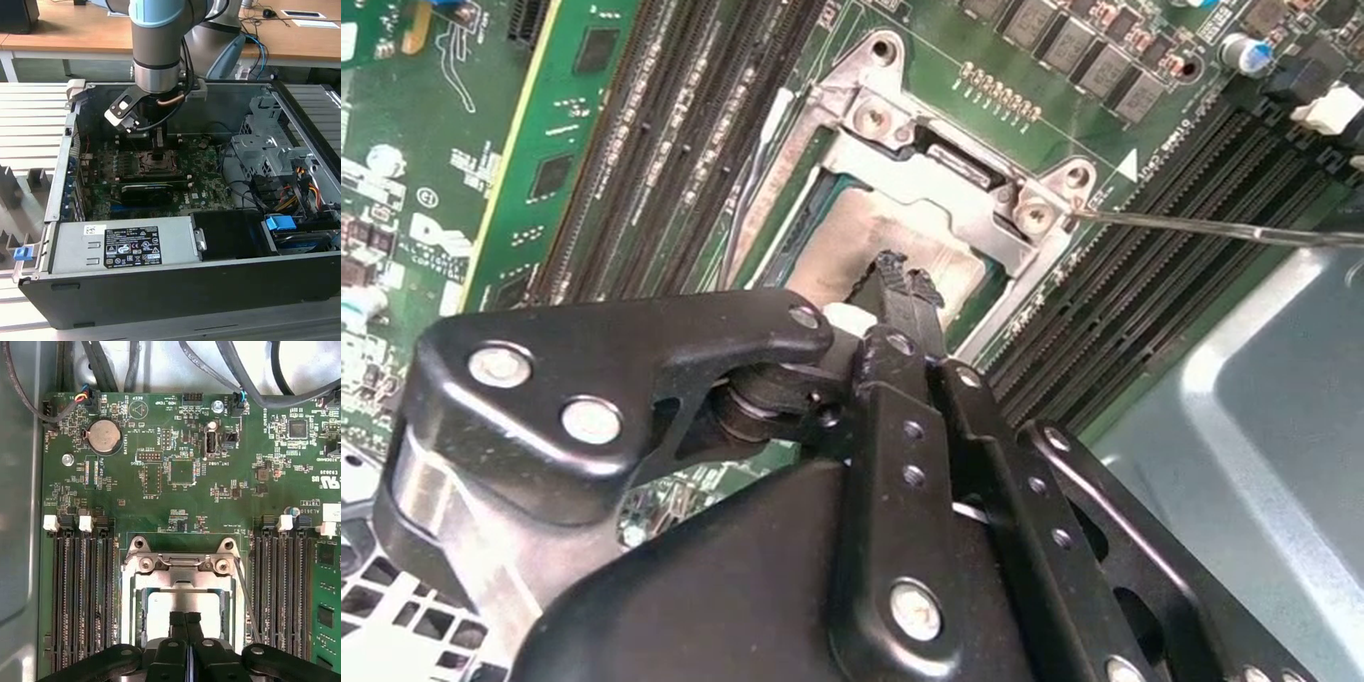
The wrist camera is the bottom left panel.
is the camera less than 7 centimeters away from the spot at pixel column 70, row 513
no
